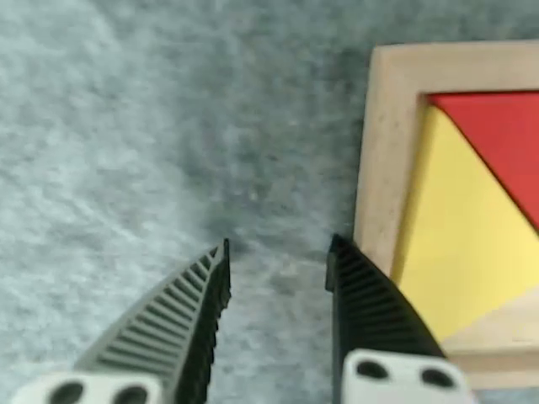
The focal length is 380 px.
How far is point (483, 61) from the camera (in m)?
0.09
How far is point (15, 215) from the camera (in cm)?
11.2
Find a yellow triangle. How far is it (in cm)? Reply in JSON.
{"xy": [466, 258], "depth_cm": 11.2}
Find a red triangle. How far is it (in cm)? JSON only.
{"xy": [498, 122], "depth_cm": 9.3}
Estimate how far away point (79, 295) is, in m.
0.13
